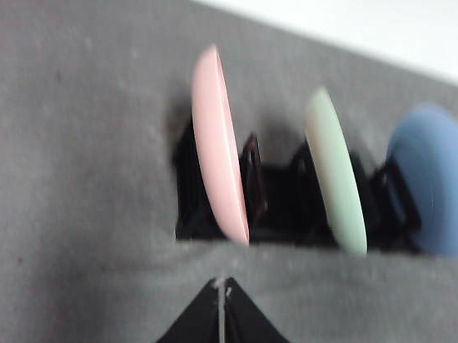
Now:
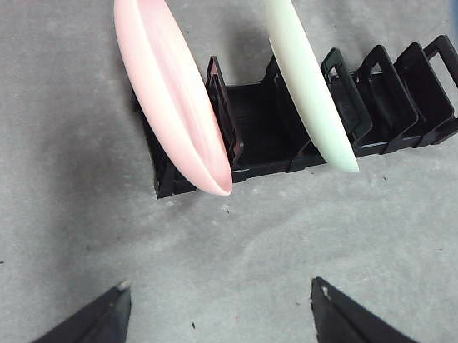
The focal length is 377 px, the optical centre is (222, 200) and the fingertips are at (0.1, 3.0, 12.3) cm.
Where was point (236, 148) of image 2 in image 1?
[258, 211]
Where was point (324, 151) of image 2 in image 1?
[338, 231]
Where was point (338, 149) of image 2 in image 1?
[353, 229]
